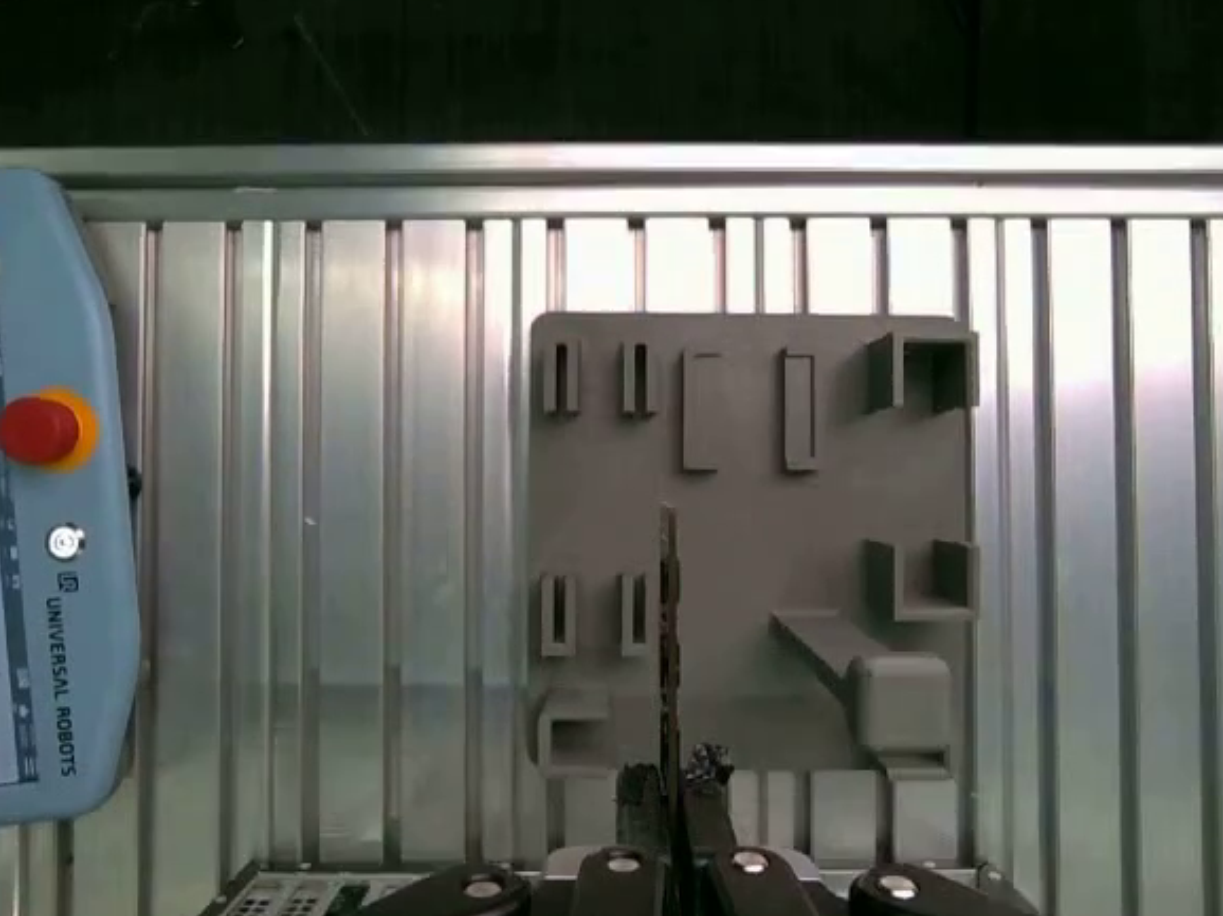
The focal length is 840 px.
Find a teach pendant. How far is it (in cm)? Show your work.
Position in the image: (24, 483)
Edge pixels: (40, 174), (40, 819)
Size in the image = 819 - 174 = 645 px
True size ≈ 28.8 cm
Depth = focal length × true size / size in the image = 840 × 28.8 / 645 = 37.5 cm
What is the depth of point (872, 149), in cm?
40.8
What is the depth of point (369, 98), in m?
1.187
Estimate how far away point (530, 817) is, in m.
0.400
